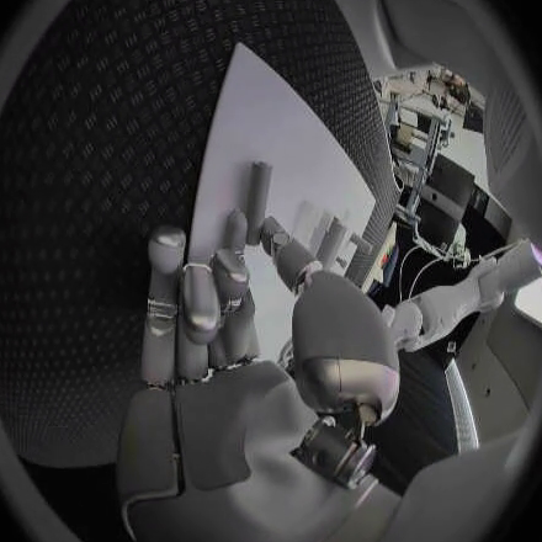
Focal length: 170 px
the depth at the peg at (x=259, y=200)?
115 millimetres
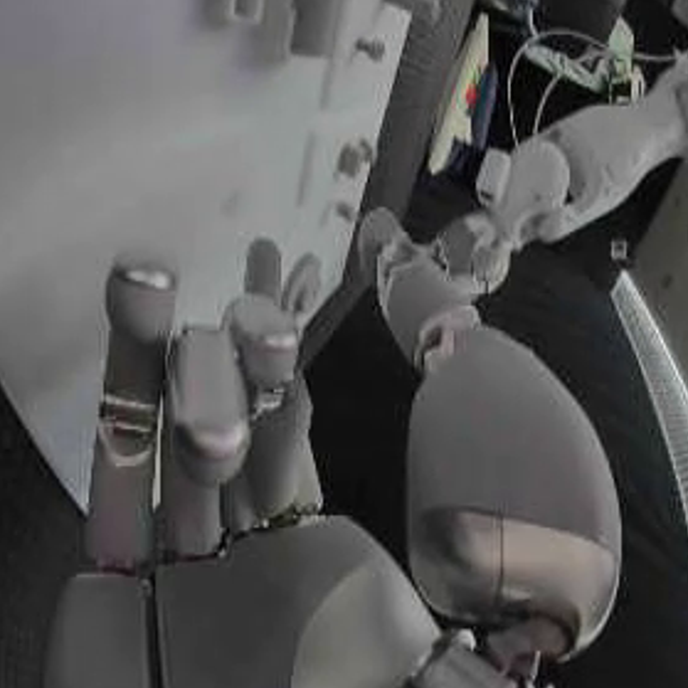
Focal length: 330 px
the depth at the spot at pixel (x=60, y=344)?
107 millimetres
